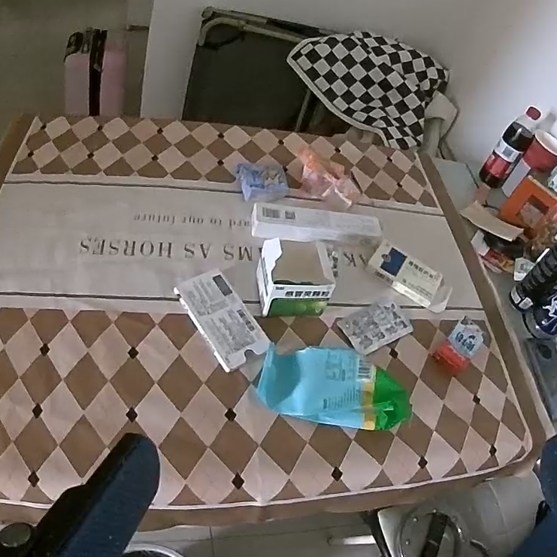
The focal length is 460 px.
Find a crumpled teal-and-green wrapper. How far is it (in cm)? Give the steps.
Location: (333, 388)
Edges: (257, 376), (408, 395)
Size in the image = √((408 − 257)² + (395 − 376)²) = 152 px
True size ≈ 18.2 cm
Distance from the camera = focal length × true size / size in the image = 460 × 18.2 / 152 = 55.1 cm
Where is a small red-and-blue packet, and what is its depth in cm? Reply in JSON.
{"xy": [461, 345], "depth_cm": 64.6}
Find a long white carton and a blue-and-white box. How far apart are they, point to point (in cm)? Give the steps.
Long white carton: pixel (318, 225), depth ≈ 70.7 cm
Blue-and-white box: pixel (408, 272), depth ≈ 72.9 cm
Offset in the image plane ≈ 16.0 cm
Depth offset = 72.9 − 70.7 = 2.2 cm
Straight-line distance = √(offset in the image plane² + depth offset²) = √(16.0² + 2.2²) = 16.2 cm
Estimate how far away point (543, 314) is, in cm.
74.4
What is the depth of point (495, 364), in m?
0.691
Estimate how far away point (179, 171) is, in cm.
70.8
